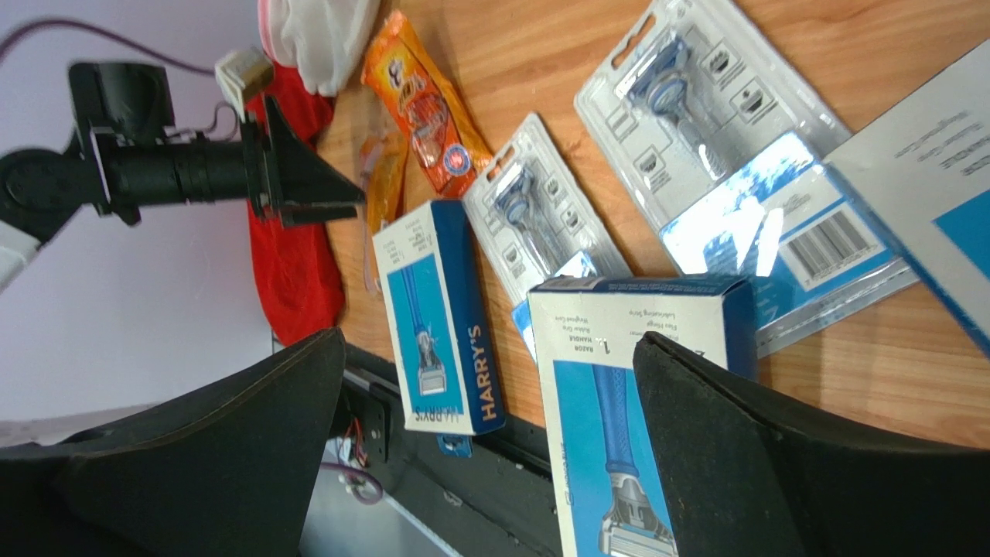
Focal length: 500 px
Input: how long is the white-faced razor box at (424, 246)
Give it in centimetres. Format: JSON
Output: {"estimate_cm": 18.6}
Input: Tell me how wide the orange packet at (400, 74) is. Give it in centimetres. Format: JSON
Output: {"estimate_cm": 5.9}
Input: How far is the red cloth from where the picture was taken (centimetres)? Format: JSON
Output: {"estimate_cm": 72.8}
